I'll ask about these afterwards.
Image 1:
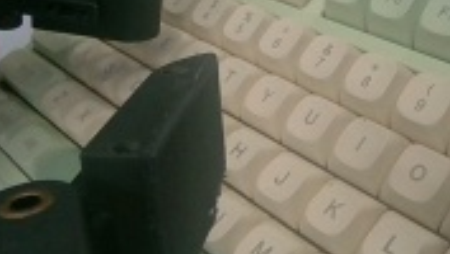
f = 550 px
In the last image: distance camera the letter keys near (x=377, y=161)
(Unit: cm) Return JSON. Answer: {"result_cm": 14.1}
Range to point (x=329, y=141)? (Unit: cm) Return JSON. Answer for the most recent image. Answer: {"result_cm": 15.4}
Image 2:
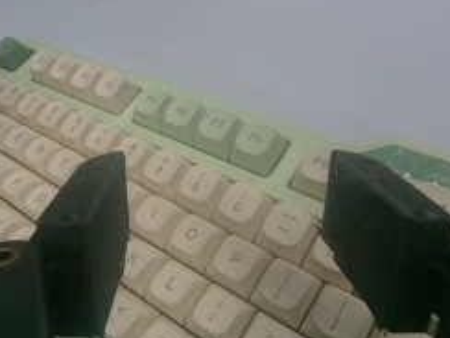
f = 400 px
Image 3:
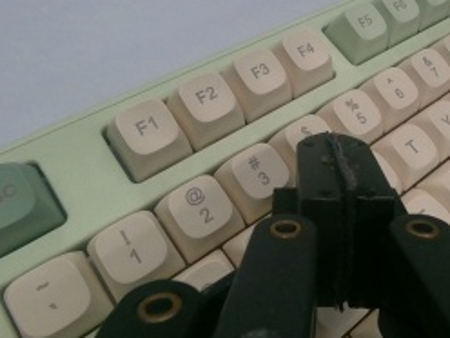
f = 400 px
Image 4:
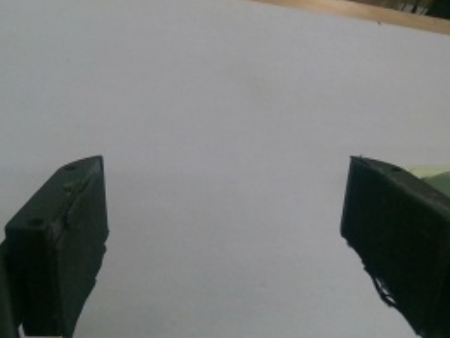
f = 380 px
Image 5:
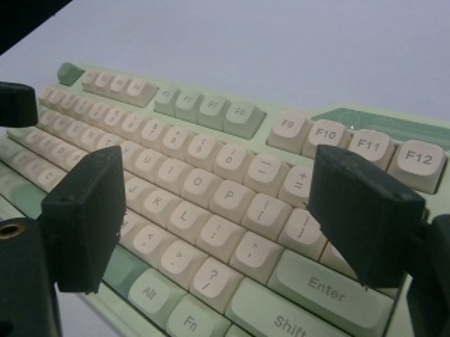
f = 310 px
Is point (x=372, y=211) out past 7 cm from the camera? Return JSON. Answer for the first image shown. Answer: {"result": true}
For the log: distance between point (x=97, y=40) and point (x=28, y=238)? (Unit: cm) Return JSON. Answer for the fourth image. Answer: {"result_cm": 20.4}
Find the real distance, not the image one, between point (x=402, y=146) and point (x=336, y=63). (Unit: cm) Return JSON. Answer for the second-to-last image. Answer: {"result_cm": 9.5}
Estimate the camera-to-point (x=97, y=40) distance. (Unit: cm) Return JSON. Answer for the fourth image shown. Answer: {"result_cm": 23.6}
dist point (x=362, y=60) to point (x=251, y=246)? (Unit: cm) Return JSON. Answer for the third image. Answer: {"result_cm": 9.7}
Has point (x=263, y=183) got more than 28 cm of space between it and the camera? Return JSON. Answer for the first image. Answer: {"result": false}
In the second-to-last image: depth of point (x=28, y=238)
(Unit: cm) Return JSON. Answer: {"result_cm": 6.3}
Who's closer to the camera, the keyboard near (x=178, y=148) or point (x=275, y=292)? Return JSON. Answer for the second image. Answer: {"result": "point (x=275, y=292)"}
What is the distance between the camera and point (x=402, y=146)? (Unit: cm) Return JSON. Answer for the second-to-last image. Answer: {"result_cm": 27.0}
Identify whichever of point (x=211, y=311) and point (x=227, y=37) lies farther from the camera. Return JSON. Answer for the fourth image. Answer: {"result": "point (x=227, y=37)"}
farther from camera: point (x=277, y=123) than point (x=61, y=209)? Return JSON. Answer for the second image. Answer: {"result": true}
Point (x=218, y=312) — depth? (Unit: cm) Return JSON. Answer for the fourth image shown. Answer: {"result_cm": 14.3}
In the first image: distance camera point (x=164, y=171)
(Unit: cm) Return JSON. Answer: {"result_cm": 7.7}
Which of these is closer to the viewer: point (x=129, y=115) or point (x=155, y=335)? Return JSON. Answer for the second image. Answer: {"result": "point (x=155, y=335)"}
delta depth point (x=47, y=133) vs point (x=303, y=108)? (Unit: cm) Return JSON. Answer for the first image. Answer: {"result_cm": 5.3}
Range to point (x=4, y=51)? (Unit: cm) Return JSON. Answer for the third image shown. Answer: {"result_cm": 17.2}
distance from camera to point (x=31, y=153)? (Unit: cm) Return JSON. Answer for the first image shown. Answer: {"result_cm": 21.2}
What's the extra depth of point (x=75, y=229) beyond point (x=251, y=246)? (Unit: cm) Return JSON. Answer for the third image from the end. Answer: {"result_cm": 3.8}
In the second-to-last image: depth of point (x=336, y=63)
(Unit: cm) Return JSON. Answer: {"result_cm": 32.5}
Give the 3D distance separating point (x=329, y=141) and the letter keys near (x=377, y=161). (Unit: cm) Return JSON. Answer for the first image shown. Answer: {"result_cm": 1.7}
